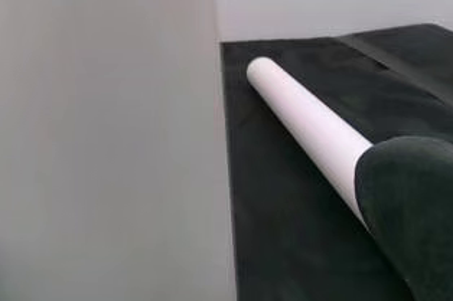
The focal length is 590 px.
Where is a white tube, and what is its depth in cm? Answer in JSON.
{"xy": [325, 136], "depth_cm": 32.9}
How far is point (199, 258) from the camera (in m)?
0.078
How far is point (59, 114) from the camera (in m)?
0.064
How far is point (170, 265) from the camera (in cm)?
7.4
